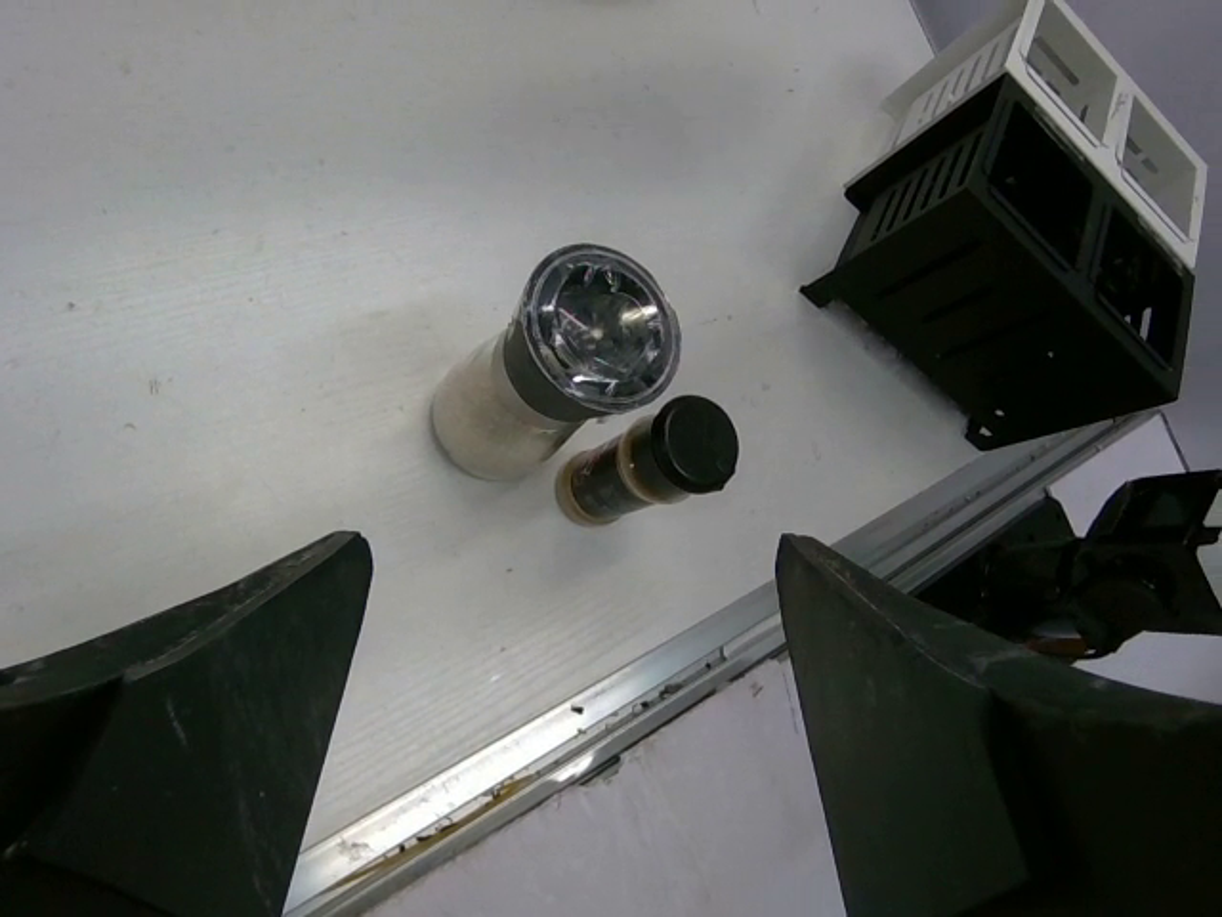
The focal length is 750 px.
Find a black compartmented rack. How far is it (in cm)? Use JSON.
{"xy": [995, 258], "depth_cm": 41.0}
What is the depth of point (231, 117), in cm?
35.4
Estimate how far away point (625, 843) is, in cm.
36.1
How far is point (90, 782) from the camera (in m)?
0.069
